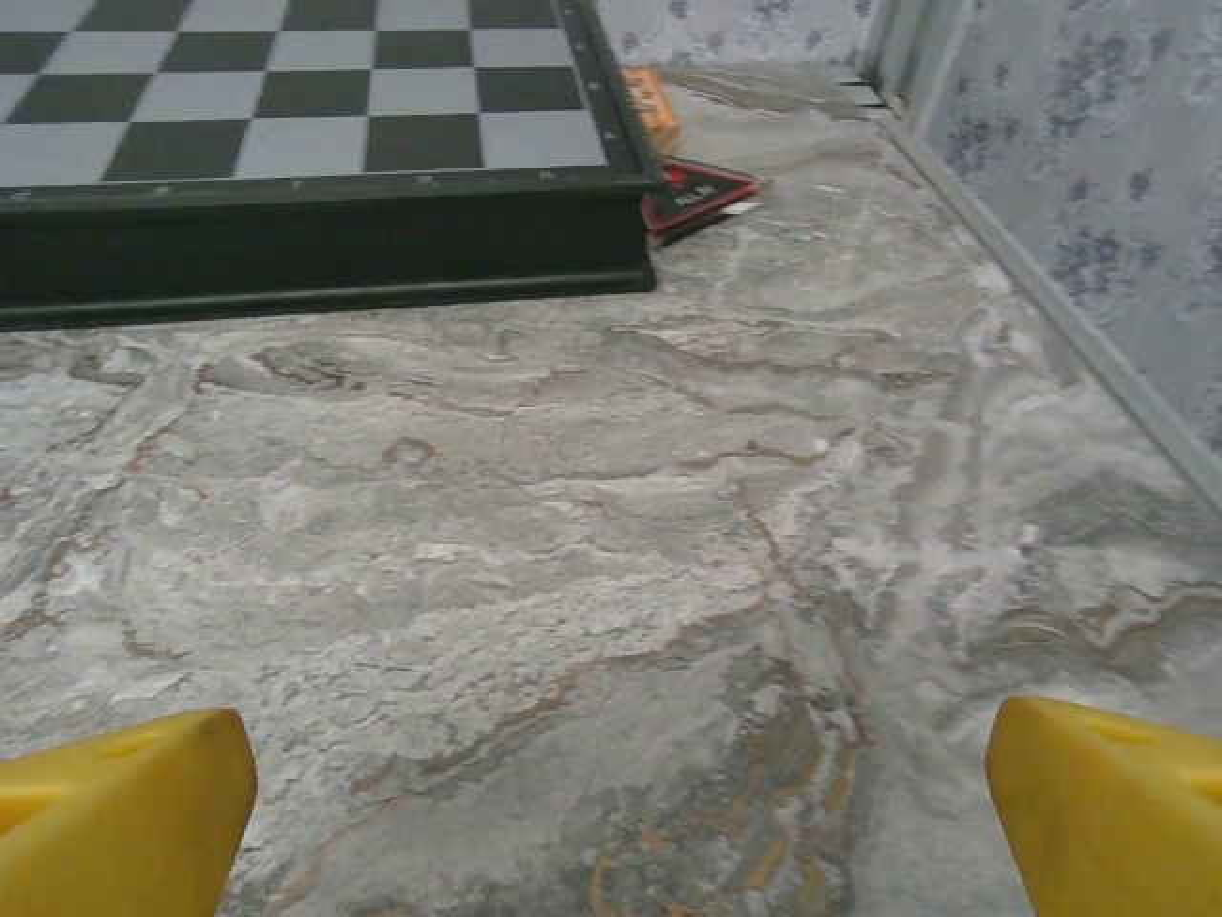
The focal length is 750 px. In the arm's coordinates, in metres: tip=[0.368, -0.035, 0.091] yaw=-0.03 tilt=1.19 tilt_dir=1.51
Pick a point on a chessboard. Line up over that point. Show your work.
Chessboard: at (306, 115)
Spot straight below the gripper: (604, 891)
Error right in the picture ≈ -0.107 m
Error up in the picture ≈ 0.234 m
Picture right, in the arm's axes = (cos(yaw), sin(yaw)) = (cos(-0.03), sin(-0.03)) = (1.000, -0.030)
Picture up, in the arm's axes = (-sin(yaw), cos(yaw)) = (0.030, 1.000)
Move = error right · picture right + error up · picture up = -0.107 · (1.000, -0.030) + 0.234 · (0.030, 1.000) = (-0.100, 0.237) m
Target = tip + move = (0.368, -0.035) + (-0.100, 0.237) = (0.268, 0.202) m
Distance to move = √((-0.100)² + 0.237²) = 0.257 m
Lined up before moving (within 0.02 m)? 0.257 ≥ 0.02, so no
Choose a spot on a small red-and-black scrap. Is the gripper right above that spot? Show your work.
Small red-and-black scrap: at (697, 191)
Spot straight below the gripper: (604, 891)
Error right in the picture ≈ 0.039 m
Error up in the picture ≈ 0.251 m
Picture right, in the arm's axes = (cos(yaw), sin(yaw)) = (cos(-0.03), sin(-0.03)) = (1.000, -0.030)
Picture up, in the arm's axes = (-sin(yaw), cos(yaw)) = (0.030, 1.000)
Move = error right · picture right + error up · picture up = 0.039 · (1.000, -0.030) + 0.251 · (0.030, 1.000) = (0.047, 0.250) m
Target = tip + move = (0.368, -0.035) + (0.047, 0.250) = (0.415, 0.215) m
Distance to move = √(0.047² + 0.250²) = 0.254 m
Lined up (within 0.02 m)? 0.254 ≥ 0.02, so no
